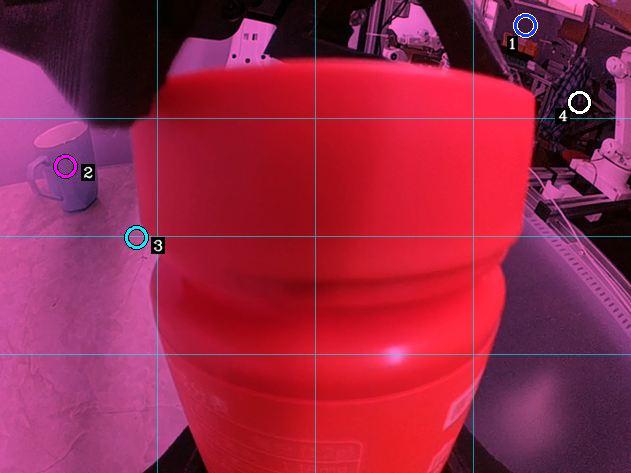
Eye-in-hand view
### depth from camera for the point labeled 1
269.5 centimetres

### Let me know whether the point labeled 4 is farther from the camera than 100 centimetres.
Yep

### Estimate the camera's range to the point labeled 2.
36.1 centimetres

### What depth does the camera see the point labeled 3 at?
39.1 centimetres

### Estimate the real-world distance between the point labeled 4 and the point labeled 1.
127.2 centimetres

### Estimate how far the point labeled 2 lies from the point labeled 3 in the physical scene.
14.0 centimetres

